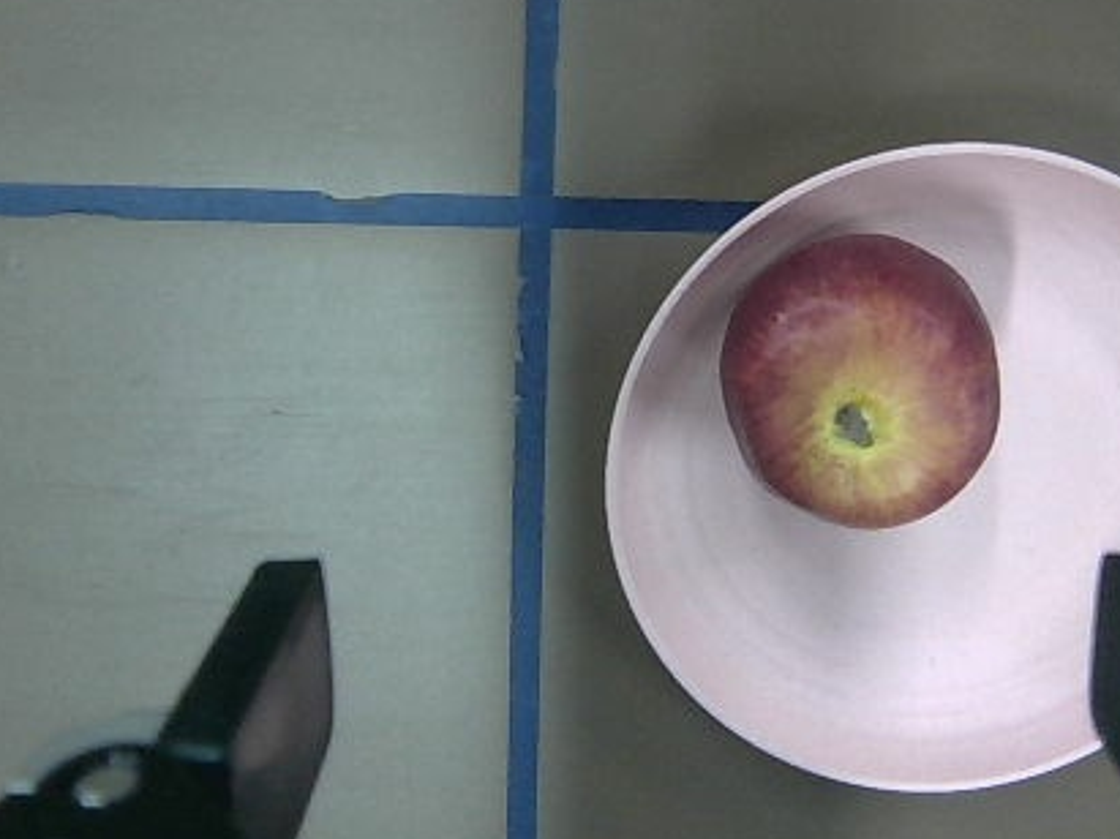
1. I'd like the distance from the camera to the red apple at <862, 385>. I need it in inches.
12.5 in.
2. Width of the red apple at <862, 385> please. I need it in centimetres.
6.9 cm.
